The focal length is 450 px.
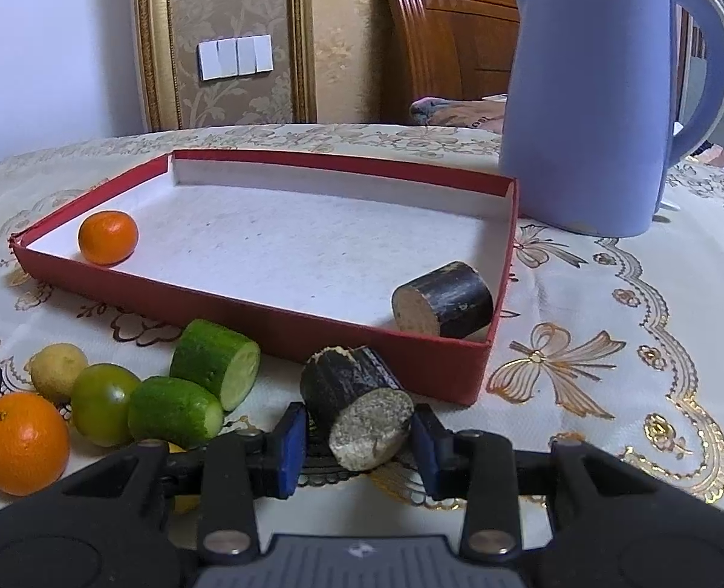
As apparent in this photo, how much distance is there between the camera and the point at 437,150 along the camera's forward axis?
49.0cm

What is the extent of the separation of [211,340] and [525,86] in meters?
0.30

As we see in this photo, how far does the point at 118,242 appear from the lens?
0.27 meters

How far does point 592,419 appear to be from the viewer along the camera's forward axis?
167mm

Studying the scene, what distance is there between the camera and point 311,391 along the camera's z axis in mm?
140

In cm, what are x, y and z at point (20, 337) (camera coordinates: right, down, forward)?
(-21.0, 2.5, 21.8)

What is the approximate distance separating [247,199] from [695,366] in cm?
34.6

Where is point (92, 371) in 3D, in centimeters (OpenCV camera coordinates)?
(-10.9, 3.1, 15.7)

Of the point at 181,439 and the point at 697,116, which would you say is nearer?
the point at 181,439

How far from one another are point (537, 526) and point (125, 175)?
396 millimetres

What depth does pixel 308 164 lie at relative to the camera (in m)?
0.36

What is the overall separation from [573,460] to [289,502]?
103mm

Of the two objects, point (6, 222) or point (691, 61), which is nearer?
point (6, 222)

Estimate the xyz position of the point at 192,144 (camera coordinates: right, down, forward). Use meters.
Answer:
(-0.229, -0.204, 0.558)

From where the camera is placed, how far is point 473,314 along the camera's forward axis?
19.5 centimetres

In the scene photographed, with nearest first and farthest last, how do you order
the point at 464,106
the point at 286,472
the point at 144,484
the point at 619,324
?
the point at 144,484 < the point at 286,472 < the point at 619,324 < the point at 464,106

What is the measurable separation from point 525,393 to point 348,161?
9.22 inches

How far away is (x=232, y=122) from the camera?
38.48 inches

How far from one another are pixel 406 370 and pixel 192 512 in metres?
0.10

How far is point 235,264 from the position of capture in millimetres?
276

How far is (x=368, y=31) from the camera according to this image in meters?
1.09

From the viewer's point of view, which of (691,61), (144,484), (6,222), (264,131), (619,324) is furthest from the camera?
(691,61)

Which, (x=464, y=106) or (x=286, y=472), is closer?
(x=286, y=472)
